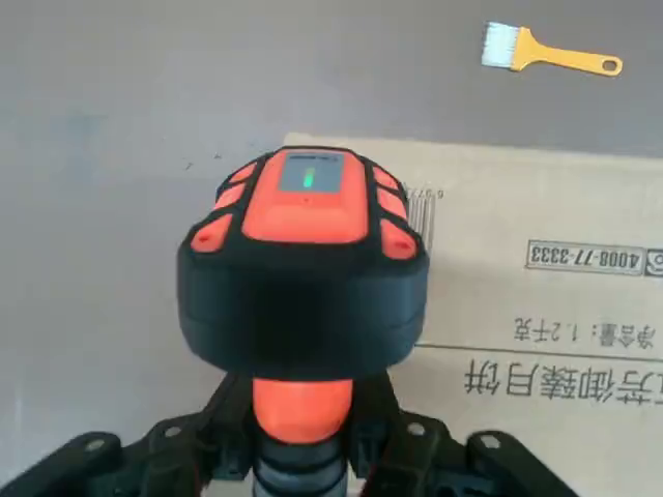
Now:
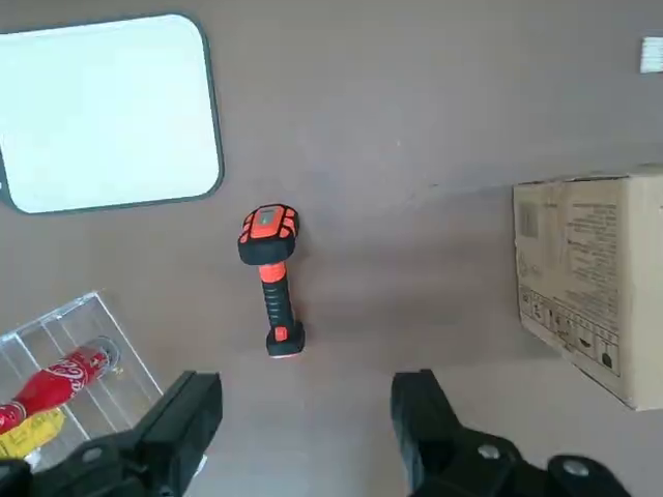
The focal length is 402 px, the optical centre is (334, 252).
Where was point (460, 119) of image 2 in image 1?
[259, 79]
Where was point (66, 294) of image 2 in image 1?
out of view
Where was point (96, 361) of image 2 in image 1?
out of view
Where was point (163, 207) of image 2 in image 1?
out of view
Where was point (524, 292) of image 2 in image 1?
hidden
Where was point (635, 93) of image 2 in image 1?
[476, 88]
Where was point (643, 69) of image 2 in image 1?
[487, 61]
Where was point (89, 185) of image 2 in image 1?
out of view
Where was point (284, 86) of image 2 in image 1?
out of view
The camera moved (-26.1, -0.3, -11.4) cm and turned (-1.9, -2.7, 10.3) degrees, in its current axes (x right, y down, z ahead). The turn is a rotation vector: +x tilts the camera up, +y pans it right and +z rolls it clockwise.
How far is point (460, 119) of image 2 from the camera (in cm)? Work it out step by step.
Same point in image 1: (259, 79)
Lens distortion: small
With the camera's turn undone = (259, 79) rotated by (1.9, 2.7, -10.3) degrees = (246, 79)
Shift in x = 246 − 460 = -214 px
Pixels from centre = 246 − 334 = -88 px
Depth = (focal length × move right − pixels from centre × move ahead) / shift = (402 × (-26.1) − (-88) × (-11.4)) / (-214) = (-10492.2 − 1003.2) / (-214) = -11495.4 / (-214) = 53.7 cm
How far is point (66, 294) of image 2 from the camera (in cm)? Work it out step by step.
Same point in image 1: out of view, so can't triangulate
Depth by eye ≈ 58.7 cm
